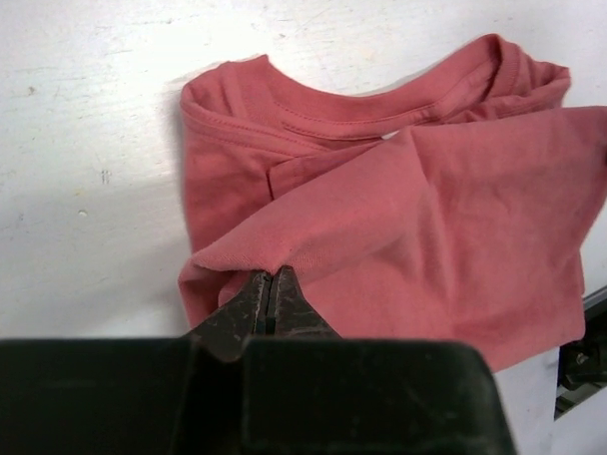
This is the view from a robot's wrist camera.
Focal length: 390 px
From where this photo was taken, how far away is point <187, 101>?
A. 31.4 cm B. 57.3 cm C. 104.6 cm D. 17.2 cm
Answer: D
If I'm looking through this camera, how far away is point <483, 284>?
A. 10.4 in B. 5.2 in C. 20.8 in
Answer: A
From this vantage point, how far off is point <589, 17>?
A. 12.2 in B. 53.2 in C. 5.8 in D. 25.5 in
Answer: A
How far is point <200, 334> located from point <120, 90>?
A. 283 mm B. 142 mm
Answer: B
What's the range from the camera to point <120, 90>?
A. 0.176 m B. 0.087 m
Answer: A
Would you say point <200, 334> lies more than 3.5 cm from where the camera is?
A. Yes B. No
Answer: A
